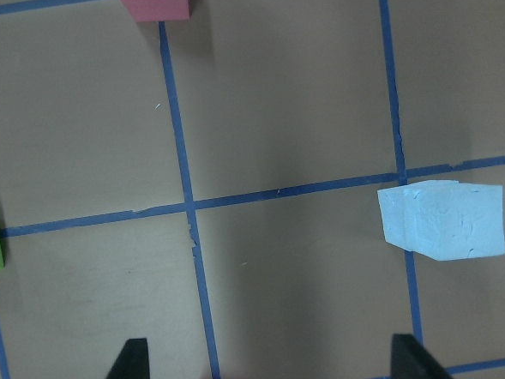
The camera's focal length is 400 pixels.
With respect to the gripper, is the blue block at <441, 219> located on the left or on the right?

Right, judging by the image.

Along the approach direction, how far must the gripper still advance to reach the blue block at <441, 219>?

Looks like 177 millimetres.

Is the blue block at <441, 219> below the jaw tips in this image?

No.

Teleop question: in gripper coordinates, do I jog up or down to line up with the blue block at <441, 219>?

It's up in the gripper's frame.

